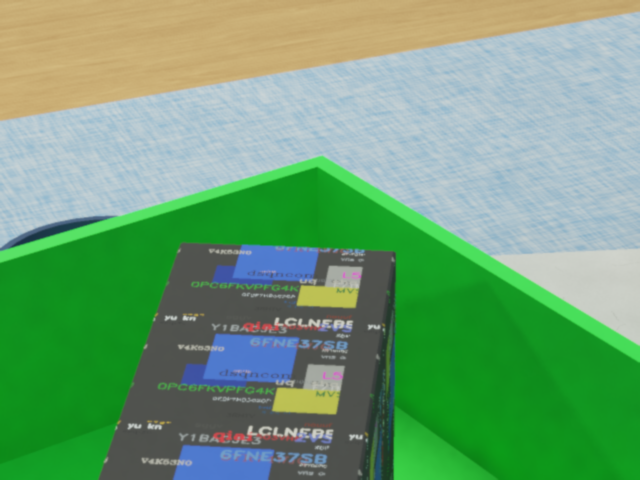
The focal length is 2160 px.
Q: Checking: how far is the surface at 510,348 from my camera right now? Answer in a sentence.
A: I'd estimate 0.664 meters.
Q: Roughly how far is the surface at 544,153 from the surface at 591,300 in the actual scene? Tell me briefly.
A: approx 0.135 meters
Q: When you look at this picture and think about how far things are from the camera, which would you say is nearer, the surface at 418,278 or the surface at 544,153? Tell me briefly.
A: The surface at 418,278, by the look of it.
